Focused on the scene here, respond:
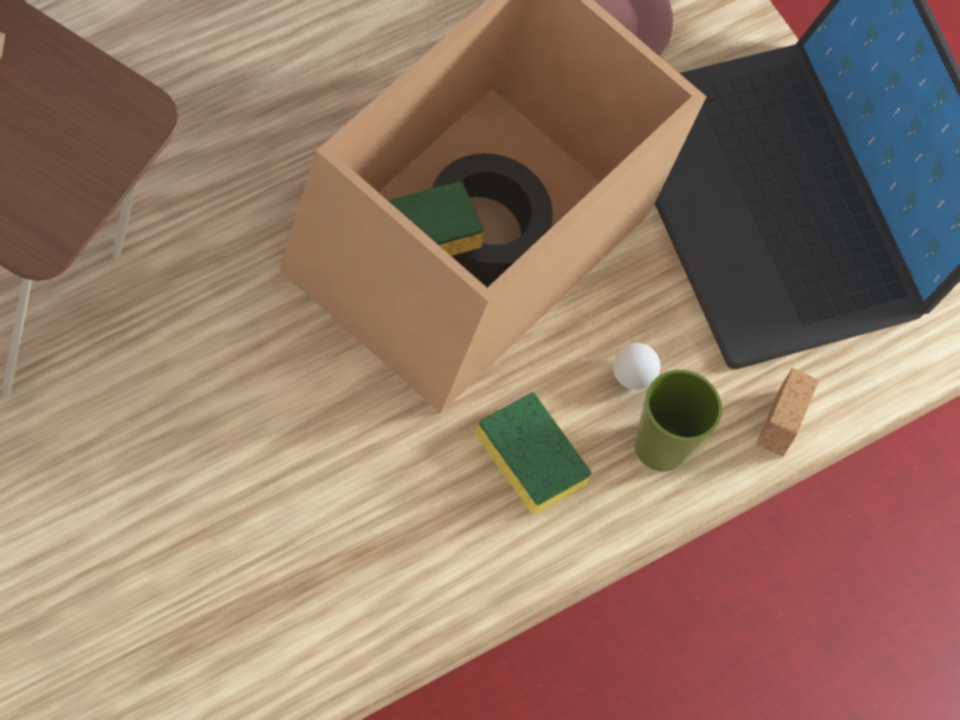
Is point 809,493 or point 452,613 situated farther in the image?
point 809,493

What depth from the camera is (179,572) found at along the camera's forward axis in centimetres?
324.9

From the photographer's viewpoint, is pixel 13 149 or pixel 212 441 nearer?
pixel 13 149

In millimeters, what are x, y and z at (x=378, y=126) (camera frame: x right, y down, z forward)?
(-89, -205, 3284)

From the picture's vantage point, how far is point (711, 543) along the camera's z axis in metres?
4.082

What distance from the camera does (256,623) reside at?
3242 mm

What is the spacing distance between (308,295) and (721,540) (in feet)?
2.781

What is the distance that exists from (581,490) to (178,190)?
46.1cm

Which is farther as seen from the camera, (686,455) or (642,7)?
(642,7)

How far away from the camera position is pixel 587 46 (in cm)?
337.3

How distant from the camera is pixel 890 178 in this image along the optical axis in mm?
3513

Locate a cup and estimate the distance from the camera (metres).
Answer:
[676, 418], 3.392 metres

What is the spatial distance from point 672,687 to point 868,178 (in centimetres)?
71.0

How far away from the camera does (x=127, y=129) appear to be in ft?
10.277

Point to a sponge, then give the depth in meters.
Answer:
[533, 452], 3.340 meters

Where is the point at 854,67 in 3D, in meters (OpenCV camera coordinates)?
(0.355, -0.277, 3.536)

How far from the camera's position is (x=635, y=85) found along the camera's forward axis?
3361 millimetres

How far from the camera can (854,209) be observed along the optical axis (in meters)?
3.537

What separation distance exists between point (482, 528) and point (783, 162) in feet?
1.621
